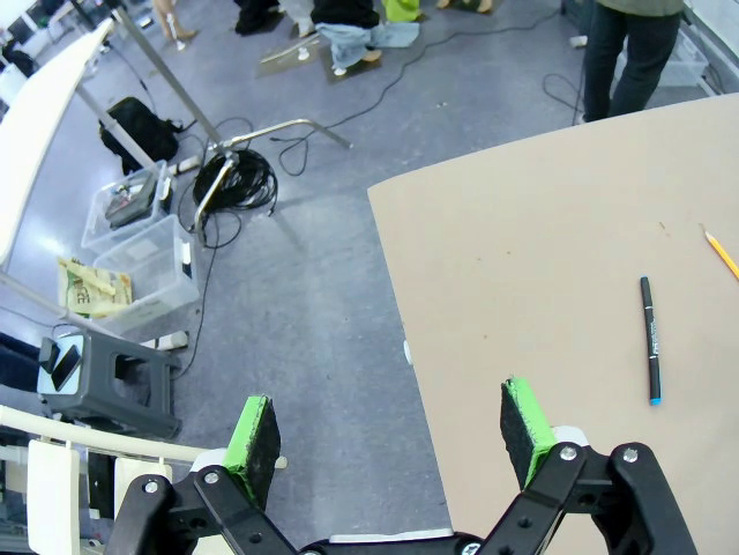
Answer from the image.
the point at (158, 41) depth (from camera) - 289 centimetres.
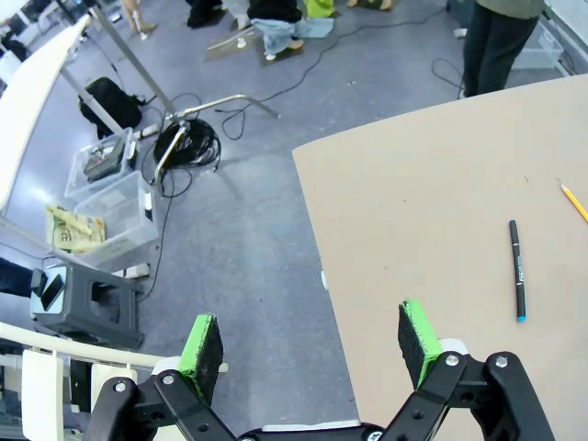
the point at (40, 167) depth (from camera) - 235 centimetres.
